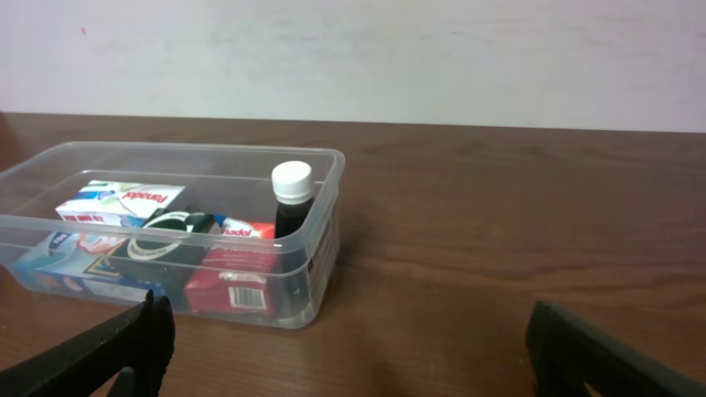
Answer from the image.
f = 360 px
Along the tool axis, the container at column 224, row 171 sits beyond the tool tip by 258 millimeters.
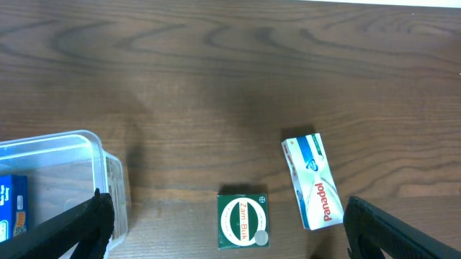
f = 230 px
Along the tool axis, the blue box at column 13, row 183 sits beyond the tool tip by 146 millimeters.
